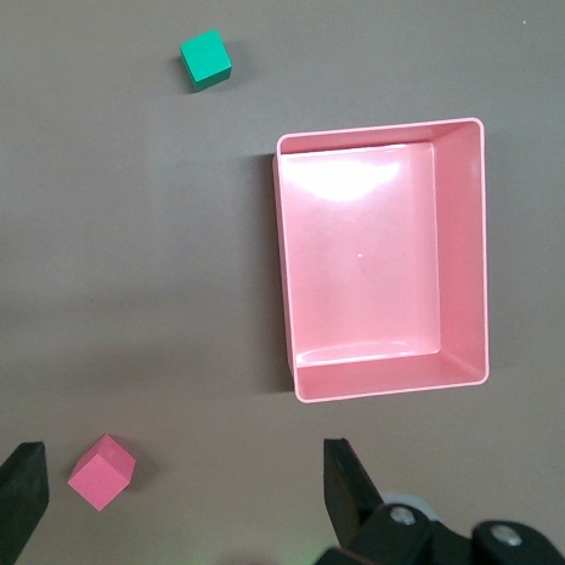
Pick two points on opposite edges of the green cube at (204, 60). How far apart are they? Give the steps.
Real size ≈ 5.3 cm
Edges: (186, 68), (226, 51)
Size in pixels = √((226 - 186)² + (68 - 51)²) = 43 px
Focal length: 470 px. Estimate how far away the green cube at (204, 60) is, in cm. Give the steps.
Depth = focal length × real size / size in pixels = 470 × 5.3 / 43 = 57.9 cm
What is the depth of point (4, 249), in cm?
64.1
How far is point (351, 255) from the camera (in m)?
0.651
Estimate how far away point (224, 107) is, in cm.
62.3
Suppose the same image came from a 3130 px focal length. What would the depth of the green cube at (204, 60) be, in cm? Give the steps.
Depth = focal length × real size / size in pixels = 3130 × 5.3 / 43 = 385.8 cm
